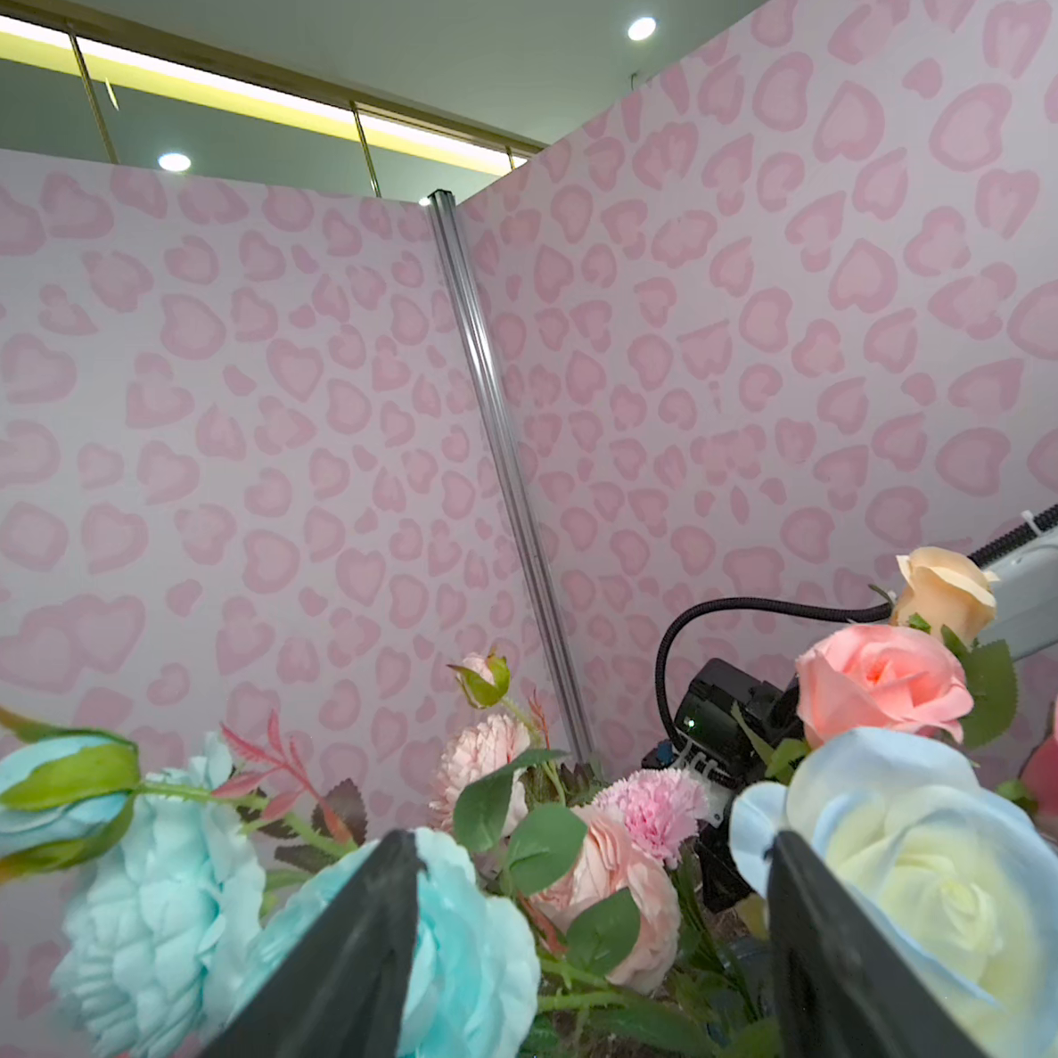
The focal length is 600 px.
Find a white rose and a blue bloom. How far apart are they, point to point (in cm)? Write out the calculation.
White rose: at (939, 855), depth ≈ 14.8 cm
Blue bloom: at (160, 918), depth ≈ 14.4 cm
Difference in the image plane ≈ 19.0 cm
Depth difference = 14.8 - 14.4 = 0.4 cm
Total distance = √(difference in the image plane² + depth difference²) = √(19.0² + 0.4²) = 19.0 cm
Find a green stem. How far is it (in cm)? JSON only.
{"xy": [588, 1000], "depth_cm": 23.0}
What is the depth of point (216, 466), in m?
0.684
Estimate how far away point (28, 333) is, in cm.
56.9
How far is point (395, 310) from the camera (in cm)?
88.9
